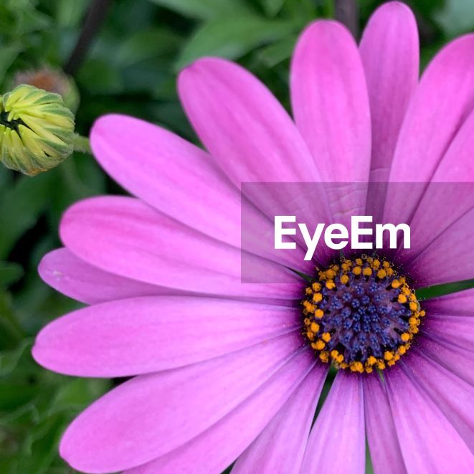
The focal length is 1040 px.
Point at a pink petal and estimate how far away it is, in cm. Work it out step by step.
Location: (154, 334)
Edges: (33, 349), (297, 316)
Size in the image = sqrt((297 - 33)**2 + (349 - 316)**2) = 266 px
True size ~ 3.0 cm
Depth = focal length * true size / size in the image = 1040 * 3.0 / 266 = 11.7 cm
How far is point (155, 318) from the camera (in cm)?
11.9
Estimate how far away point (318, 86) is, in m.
0.114
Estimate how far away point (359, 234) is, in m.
0.135
